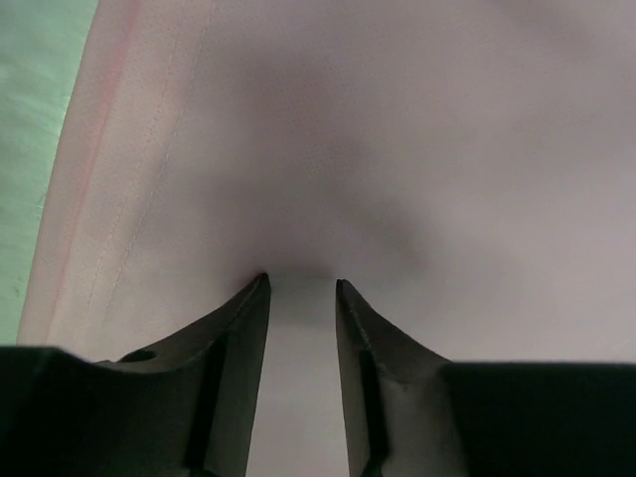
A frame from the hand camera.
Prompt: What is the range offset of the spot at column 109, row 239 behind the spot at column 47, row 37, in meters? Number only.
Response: 0.030

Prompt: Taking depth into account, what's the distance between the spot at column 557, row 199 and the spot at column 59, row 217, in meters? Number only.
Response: 0.185

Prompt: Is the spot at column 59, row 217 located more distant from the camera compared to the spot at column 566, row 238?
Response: No

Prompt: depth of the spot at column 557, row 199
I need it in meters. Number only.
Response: 0.159

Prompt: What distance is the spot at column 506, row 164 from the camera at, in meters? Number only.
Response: 0.145

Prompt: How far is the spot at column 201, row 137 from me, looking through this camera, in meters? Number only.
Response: 0.118

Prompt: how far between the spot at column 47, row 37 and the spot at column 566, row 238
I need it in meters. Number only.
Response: 0.201

